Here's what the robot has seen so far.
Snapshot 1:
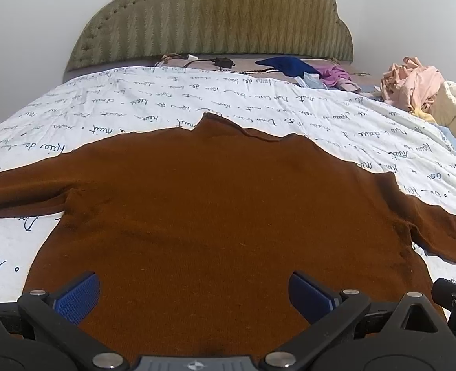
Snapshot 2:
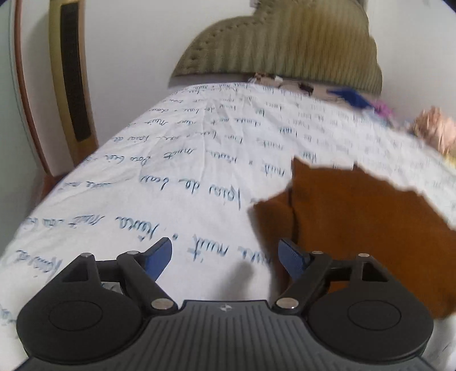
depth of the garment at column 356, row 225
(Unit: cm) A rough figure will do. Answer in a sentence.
The garment at column 356, row 225 is at a depth of 23 cm.
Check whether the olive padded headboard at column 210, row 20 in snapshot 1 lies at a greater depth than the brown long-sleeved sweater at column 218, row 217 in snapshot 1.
yes
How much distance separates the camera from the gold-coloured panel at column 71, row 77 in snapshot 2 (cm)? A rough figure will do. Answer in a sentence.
The camera is separated from the gold-coloured panel at column 71, row 77 in snapshot 2 by 50 cm.
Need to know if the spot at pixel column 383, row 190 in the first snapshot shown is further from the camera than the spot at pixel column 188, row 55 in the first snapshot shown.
no
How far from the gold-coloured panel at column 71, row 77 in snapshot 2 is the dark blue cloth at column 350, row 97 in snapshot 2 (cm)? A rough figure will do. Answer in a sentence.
distance from the dark blue cloth at column 350, row 97 in snapshot 2 to the gold-coloured panel at column 71, row 77 in snapshot 2 is roughly 130 cm
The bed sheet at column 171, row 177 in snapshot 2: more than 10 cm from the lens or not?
yes
